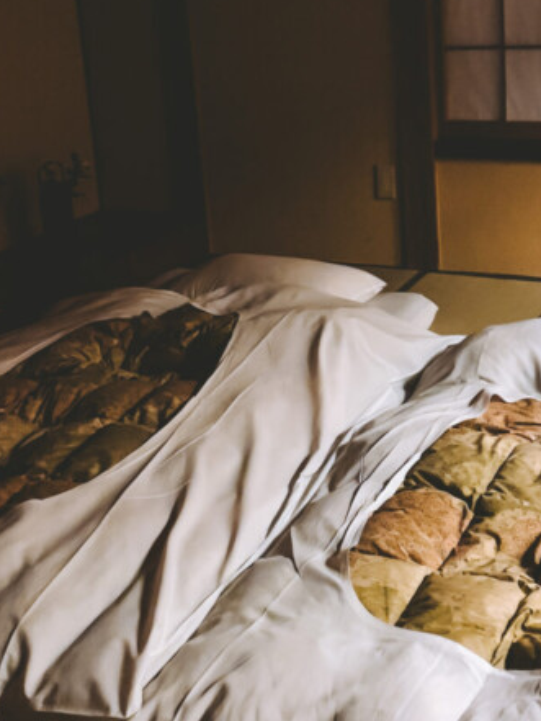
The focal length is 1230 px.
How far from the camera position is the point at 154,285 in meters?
3.83

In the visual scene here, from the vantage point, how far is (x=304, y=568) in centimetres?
231

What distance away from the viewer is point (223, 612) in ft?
7.47

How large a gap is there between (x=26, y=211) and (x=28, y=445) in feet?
7.93

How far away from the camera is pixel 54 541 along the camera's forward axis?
244 cm

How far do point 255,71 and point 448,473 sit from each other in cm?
289

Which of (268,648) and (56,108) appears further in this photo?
(56,108)

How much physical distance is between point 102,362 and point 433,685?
62.1 inches

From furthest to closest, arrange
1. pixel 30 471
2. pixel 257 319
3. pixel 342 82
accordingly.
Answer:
1. pixel 342 82
2. pixel 257 319
3. pixel 30 471

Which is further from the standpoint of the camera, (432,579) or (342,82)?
(342,82)

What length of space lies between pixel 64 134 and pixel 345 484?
3.18m

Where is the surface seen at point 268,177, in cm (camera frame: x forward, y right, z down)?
(517, -1, -78)

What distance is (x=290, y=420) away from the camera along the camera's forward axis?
111 inches

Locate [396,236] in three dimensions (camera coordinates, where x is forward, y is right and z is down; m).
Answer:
(4.95, 0.51, -0.50)

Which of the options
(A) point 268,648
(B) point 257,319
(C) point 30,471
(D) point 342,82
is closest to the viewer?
(A) point 268,648

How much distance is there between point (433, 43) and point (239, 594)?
9.69 ft

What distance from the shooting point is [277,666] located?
207 cm

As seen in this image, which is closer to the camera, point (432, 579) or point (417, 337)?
point (432, 579)

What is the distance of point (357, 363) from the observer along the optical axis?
307cm

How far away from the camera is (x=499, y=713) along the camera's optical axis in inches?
74.8

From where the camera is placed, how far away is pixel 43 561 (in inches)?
93.8

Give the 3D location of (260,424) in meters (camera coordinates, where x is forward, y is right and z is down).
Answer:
(2.77, -0.02, 0.14)

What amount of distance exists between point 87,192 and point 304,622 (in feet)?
12.0
